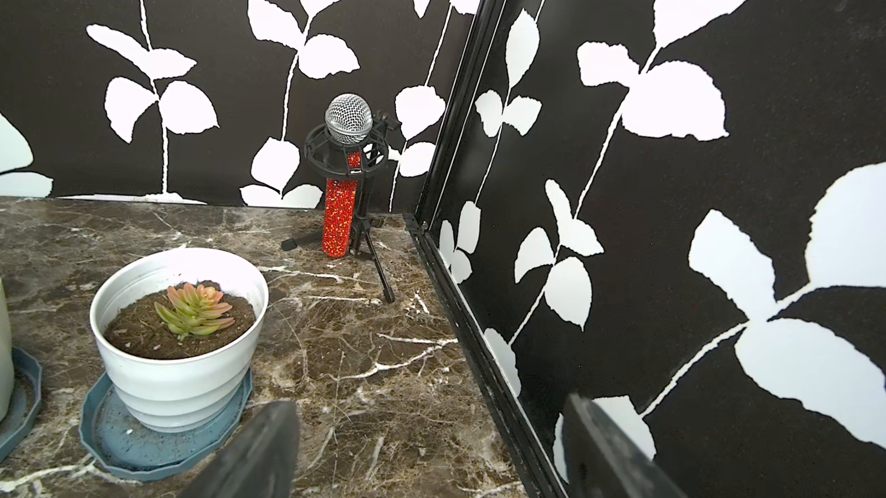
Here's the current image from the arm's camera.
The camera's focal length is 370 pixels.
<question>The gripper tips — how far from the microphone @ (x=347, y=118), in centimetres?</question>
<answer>34.8 centimetres</answer>
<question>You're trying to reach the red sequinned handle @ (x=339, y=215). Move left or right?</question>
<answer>Left</answer>
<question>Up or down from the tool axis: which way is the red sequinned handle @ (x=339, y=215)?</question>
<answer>Down</answer>
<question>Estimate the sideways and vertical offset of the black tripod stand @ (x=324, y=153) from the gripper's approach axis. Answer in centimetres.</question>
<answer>11.7 centimetres to the left and 5.7 centimetres down</answer>
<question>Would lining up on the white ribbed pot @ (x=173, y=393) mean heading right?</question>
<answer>No</answer>
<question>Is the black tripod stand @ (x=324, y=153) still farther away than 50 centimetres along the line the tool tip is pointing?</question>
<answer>No</answer>
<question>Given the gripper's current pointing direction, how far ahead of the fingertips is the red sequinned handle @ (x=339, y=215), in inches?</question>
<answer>14.7 inches</answer>
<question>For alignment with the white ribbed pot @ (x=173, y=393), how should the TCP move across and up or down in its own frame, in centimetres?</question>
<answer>20.0 centimetres to the left and 17.0 centimetres down</answer>
